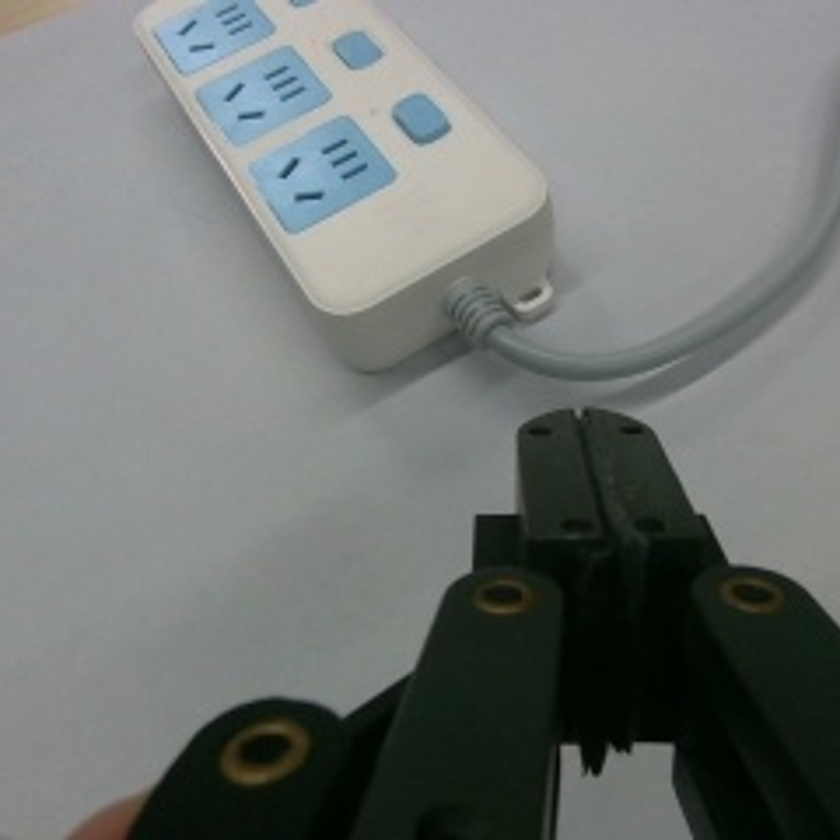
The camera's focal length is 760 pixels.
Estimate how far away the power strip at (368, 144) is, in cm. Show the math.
True size: about 7.0 cm
Edges: (255, 217), (456, 89)
Size in pixels = sqrt((456 - 255)^2 + (217 - 89)^2) = 238 px
Distance from the camera = focal length * true size / size in pixels = 760 * 7.0 / 238 = 22.4 cm
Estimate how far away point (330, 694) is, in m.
0.174
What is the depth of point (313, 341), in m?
0.222
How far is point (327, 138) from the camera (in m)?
0.218
